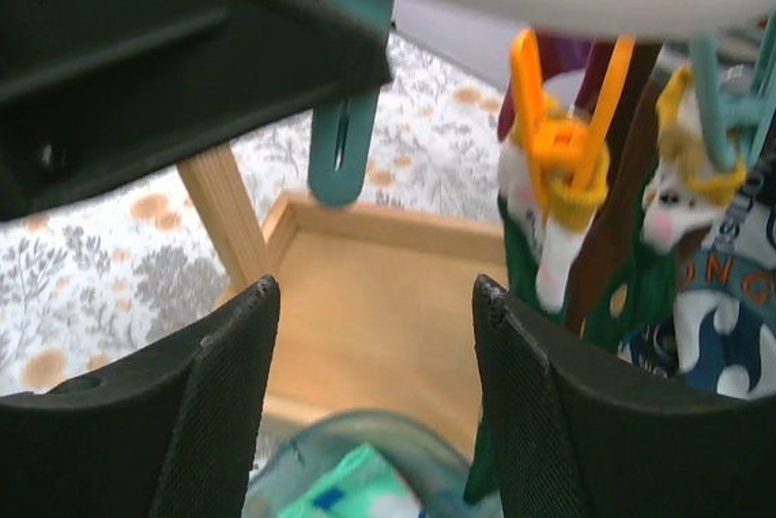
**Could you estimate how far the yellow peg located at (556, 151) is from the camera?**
151 millimeters

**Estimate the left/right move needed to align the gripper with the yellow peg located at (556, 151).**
51 millimeters to the right

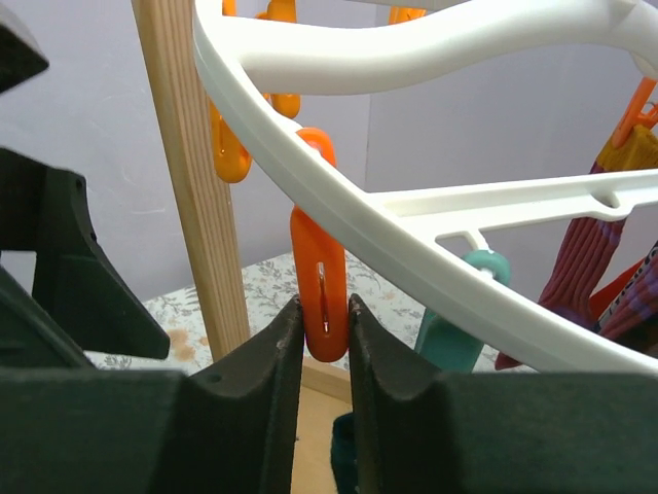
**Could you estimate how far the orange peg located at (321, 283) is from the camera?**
125 millimeters

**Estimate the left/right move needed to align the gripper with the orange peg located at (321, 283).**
1 millimeter to the left

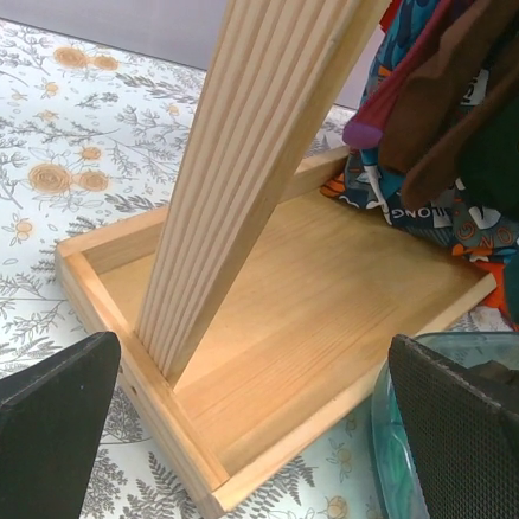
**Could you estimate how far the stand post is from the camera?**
180 millimeters

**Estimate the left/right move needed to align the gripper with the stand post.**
4 millimeters to the left

